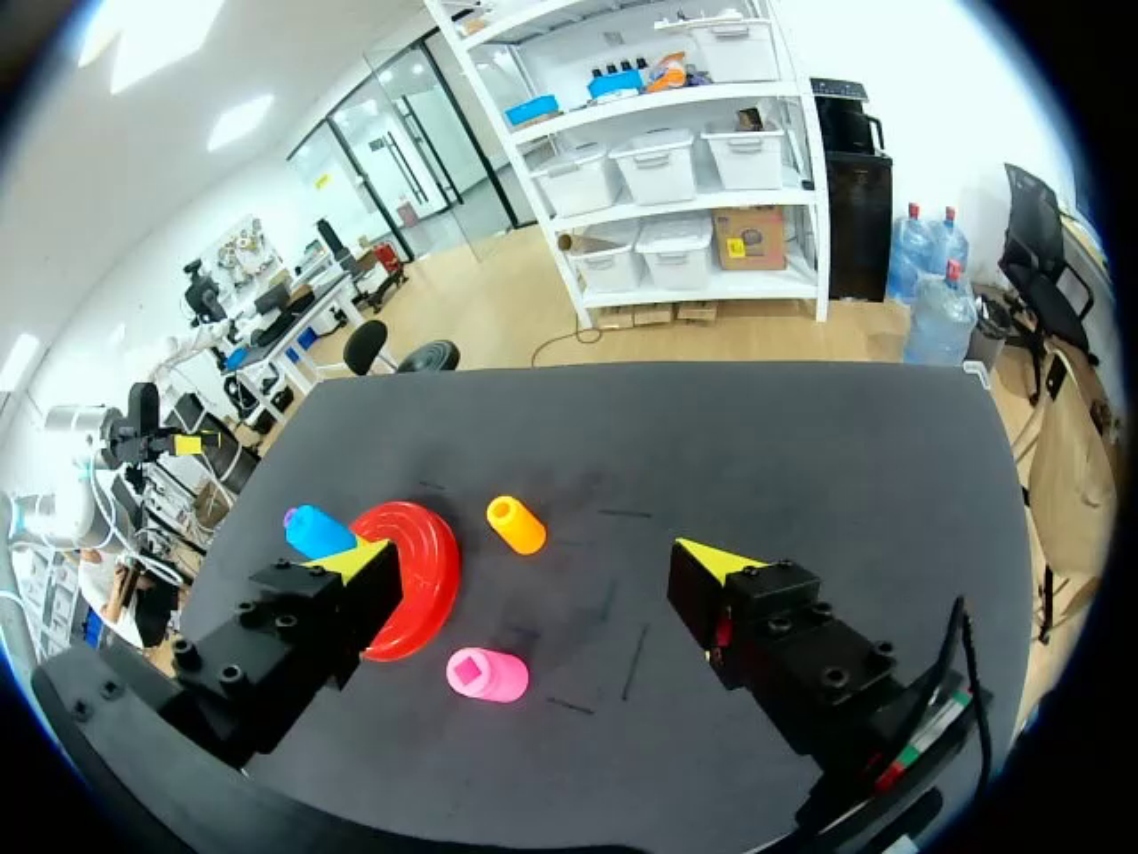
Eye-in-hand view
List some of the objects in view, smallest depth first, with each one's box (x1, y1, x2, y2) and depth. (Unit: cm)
pink plastic cylinder: [446, 648, 528, 703]; 20.2 cm
blue plastic cylinder: [284, 505, 357, 560]; 24.9 cm
yellow plastic cylinder: [487, 495, 546, 555]; 27.6 cm
red plate: [350, 502, 461, 662]; 31.3 cm
white storage bin: [701, 123, 784, 190]; 90.5 cm
white storage bin: [608, 128, 697, 205]; 101.5 cm
white metal shelf: [549, 164, 816, 231]; 104.1 cm
white storage bin: [532, 142, 619, 217]; 118.1 cm
cardboard box: [713, 206, 786, 270]; 120.7 cm
white metal shelf: [583, 247, 818, 310]; 120.8 cm
white storage bin: [635, 214, 713, 290]; 127.3 cm
black office chair: [343, 320, 461, 375]; 137.5 cm
white storage bin: [569, 221, 645, 294]; 147.0 cm

